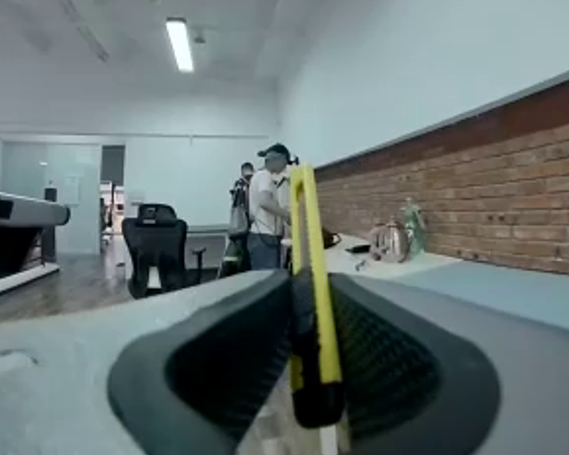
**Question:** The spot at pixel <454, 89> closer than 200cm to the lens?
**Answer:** yes

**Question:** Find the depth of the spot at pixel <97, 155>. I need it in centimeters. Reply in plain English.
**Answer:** The spot at pixel <97, 155> sits 453.9cm from the camera.

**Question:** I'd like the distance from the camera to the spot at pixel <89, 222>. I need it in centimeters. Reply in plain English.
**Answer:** In this image, the depth of the spot at pixel <89, 222> is roughly 471.7cm.

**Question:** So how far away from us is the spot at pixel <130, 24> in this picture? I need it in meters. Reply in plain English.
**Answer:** The range from the camera to the spot at pixel <130, 24> is 2.984m.

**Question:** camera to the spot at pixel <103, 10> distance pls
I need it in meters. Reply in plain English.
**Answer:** The spot at pixel <103, 10> appears at a camera distance of 2.639m.

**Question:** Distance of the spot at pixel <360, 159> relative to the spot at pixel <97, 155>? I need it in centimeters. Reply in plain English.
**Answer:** In the real scene, the spot at pixel <97, 155> and the spot at pixel <360, 159> are separated by 444.3cm, point to point.

